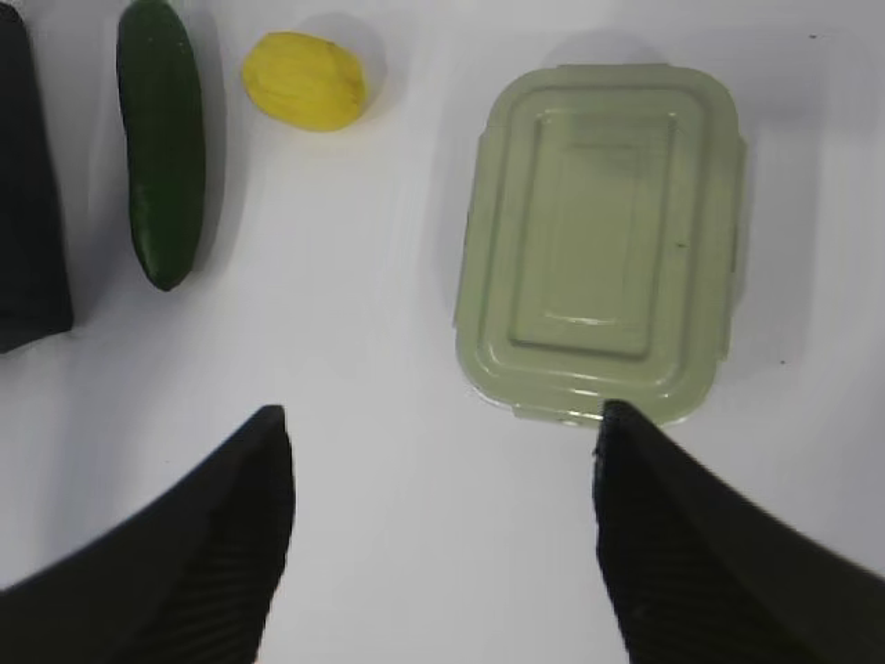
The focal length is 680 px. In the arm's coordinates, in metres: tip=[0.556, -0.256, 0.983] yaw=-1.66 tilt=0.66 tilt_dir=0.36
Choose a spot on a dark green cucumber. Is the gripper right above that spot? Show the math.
Dark green cucumber: pixel (161, 97)
Going straight down, the gripper lands at: (572, 426)
Gap right in the picture ≈ -0.218 m
Gap up in the picture ≈ 0.183 m
Picture right, in the arm's axes = (cos(yaw), sin(yaw)) = (cos(-1.66), sin(-1.66)) = (-0.089, -0.996)
Picture up, in the arm's axes = (-sin(yaw), cos(yaw)) = (0.996, -0.089)
Move = gap right * picture right + gap up * picture up = -0.218 * (-0.089, -0.996) + 0.183 * (0.996, -0.089) = (0.202, 0.201) m
Target = tip + move = (0.556, -0.256) + (0.202, 0.201) = (0.758, -0.055) m
Distance to move = sqrt(0.202^2 + 0.201^2) = 0.285 m
Lined up (within 0.02 m)? 0.285 >= 0.02, so no
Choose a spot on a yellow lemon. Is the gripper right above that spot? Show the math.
Yellow lemon: pixel (302, 79)
Going straight down, the gripper lands at: (572, 426)
Gap right in the picture ≈ -0.127 m
Gap up in the picture ≈ 0.177 m
Picture right, in the arm's axes = (cos(yaw), sin(yaw)) = (cos(-1.66), sin(-1.66)) = (-0.089, -0.996)
Picture up, in the arm's axes = (-sin(yaw), cos(yaw)) = (0.996, -0.089)
Move = gap right * picture right + gap up * picture up = -0.127 * (-0.089, -0.996) + 0.177 * (0.996, -0.089) = (0.188, 0.111) m
Target = tip + move = (0.556, -0.256) + (0.188, 0.111) = (0.744, -0.145) m
Distance to move = sqrt(0.188^2 + 0.111^2) = 0.218 m
Lined up (within 0.02 m)? 0.218 >= 0.02, so no
